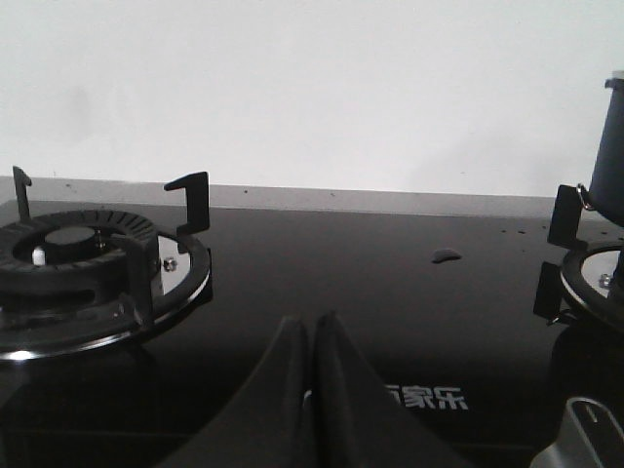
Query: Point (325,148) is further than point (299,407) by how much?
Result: My estimate is 0.484 metres.
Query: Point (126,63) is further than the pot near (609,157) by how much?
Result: My estimate is 0.224 metres.
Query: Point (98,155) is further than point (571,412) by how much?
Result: My estimate is 0.393 metres.
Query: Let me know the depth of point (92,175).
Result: 0.579 metres from the camera.
